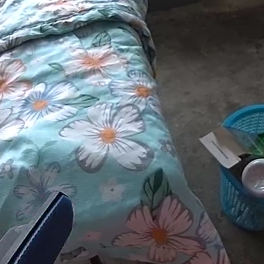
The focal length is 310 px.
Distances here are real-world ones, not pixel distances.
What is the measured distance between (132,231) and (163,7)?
1.28m

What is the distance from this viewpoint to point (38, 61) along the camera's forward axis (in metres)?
0.32

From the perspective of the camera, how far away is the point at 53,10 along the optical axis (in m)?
0.37

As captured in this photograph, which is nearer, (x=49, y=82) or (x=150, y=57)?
(x=49, y=82)

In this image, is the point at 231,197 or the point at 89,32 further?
the point at 231,197

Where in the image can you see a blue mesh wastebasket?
(252, 212)

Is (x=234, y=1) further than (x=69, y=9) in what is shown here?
Yes

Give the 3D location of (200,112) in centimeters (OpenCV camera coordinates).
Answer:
(20.6, -6.0, 90.6)

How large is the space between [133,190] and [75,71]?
14.4 cm

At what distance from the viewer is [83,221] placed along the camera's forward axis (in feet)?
0.69

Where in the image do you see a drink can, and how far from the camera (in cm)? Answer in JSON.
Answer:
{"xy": [260, 174], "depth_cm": 46.3}

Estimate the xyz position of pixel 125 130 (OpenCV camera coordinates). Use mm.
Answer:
(-6, -1, 250)

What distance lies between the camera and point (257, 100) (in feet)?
3.03

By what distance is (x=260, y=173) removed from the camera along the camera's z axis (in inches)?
18.23

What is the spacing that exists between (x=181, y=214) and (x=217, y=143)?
1.061 feet

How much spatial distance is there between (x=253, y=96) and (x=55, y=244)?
0.95m

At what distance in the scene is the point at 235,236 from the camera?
65.0 cm

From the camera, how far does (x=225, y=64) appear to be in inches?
41.35

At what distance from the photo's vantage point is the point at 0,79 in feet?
1.02
